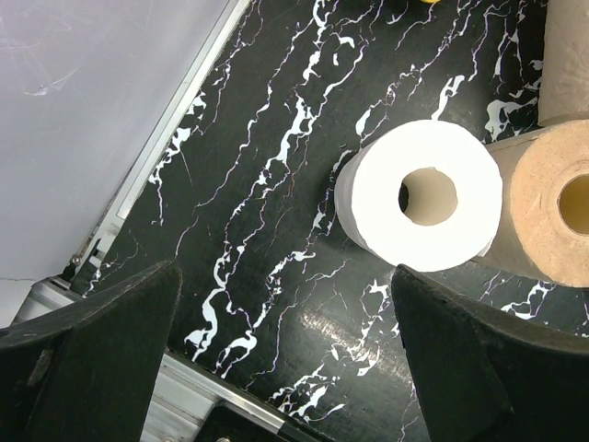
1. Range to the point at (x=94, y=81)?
approx. 25.4cm
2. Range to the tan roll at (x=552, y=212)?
approx. 23.9cm
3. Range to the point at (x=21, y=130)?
approx. 22.0cm
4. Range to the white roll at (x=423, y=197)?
approx. 29.5cm
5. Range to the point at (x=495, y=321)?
approx. 8.5cm
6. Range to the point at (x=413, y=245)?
approx. 24.5cm
